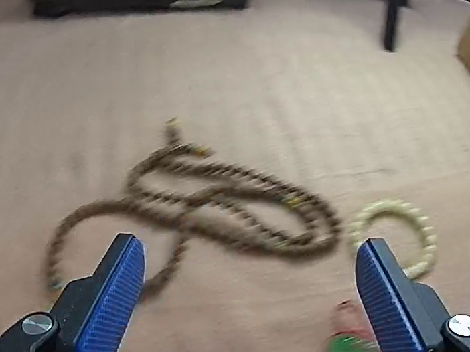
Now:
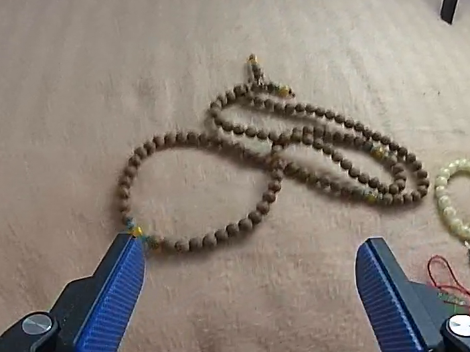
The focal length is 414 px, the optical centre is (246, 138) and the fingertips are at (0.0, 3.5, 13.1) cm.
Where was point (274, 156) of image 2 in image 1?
[185, 217]
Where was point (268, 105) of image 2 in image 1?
[184, 168]
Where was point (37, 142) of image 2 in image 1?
out of view
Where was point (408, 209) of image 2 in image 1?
[319, 257]
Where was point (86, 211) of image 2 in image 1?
[25, 274]
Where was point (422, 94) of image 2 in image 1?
[347, 135]
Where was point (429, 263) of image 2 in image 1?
[339, 309]
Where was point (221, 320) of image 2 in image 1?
out of view
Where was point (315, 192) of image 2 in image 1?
[225, 247]
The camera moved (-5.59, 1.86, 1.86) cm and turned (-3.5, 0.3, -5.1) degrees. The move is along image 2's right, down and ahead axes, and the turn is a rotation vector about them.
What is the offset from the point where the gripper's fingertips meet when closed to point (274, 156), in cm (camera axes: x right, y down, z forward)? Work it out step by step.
Match in image 1: (185, 217)
Lens distortion: small
With the camera's turn undone = (185, 217) rotated by (3.5, -0.3, 5.1) degrees = (178, 185)
Parallax in x = 178 - 274 = -96 px
Pixels from centre = 178 - 246 = -68 px
Depth = (focal length * move right - pixels from centre * move ahead) / parallax = (414 * (-5.59) - (-68) * 1.86) / (-96) = (-2314.26 - (-126.48)) / (-96) = -2187.78 / (-96) = 22.8 cm
Right of the camera = (x - centre x) * depth / focal length = (274 - 246) * 22.8 / 414 = 1.5 cm
Down from the camera = (y - centre y) * depth / focal length = (156 - 138) * 22.8 / 414 = 1.0 cm
From the fingertips = (right, down, depth) - fingertips = (1.5, 1.0, 22.8) - (0.0, 3.5, 13.1) = (1.5, -2.5, 9.7) cm
Would the fingertips close on that exact spot? no
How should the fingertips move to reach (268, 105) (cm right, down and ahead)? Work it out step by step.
Match in image 1: (184, 168)
Lens distortion: small
With the camera's turn undone = (184, 168) rotated by (3.5, -0.3, 5.1) degrees = (181, 137)
Parallax in x = 181 - 268 = -87 px
Pixels from centre = 181 - 246 = -65 px
Depth = (focal length * move right - pixels from centre * move ahead) / parallax = (414 * (-5.59) - (-65) * 1.86) / (-87) = (-2314.26 - (-120.9)) / (-87) = -2193.36 / (-87) = 25.2 cm
Right of the camera = (x - centre x) * depth / focal length = (268 - 246) * 25.2 / 414 = 1.3 cm
Down from the camera = (y - centre y) * depth / focal length = (105 - 138) * 25.2 / 414 = -2.0 cm
From the fingertips = (right, down, depth) - fingertips = (1.3, -2.0, 25.2) - (0.0, 3.5, 13.1) = (1.3, -5.5, 12.1) cm
Would the fingertips close on that exact spot? no
